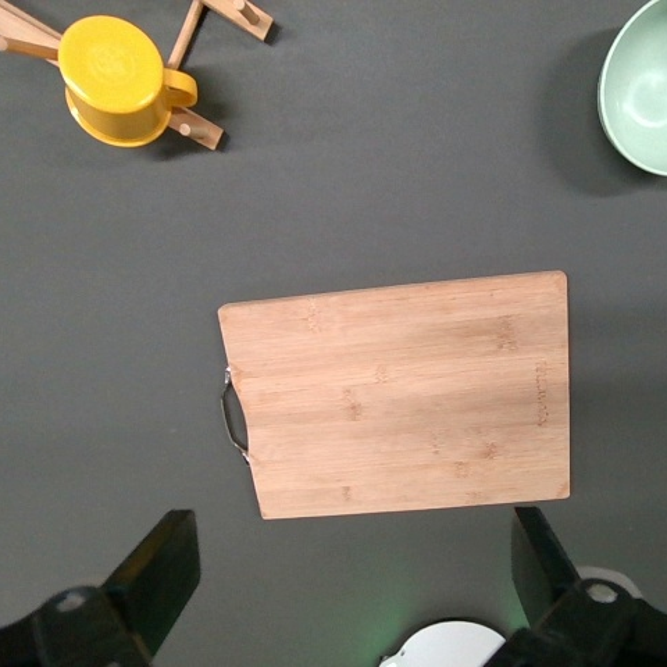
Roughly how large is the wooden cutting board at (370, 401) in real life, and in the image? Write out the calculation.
Actual span ≈ 32.2 cm
Edges: (245, 413), (567, 384)
Span in the image = √((567 − 245)² + (413 − 384)²) = 323 px
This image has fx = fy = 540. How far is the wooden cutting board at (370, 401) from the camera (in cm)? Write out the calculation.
Depth = focal length × actual span / span in the image = 540 × 32.2 / 323 = 53.8 cm
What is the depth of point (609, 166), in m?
0.48
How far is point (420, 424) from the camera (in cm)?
54.3
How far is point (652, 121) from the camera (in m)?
0.45
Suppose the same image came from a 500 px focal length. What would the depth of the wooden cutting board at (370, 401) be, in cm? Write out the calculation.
Depth = focal length × actual span / span in the image = 500 × 32.2 / 323 = 49.8 cm
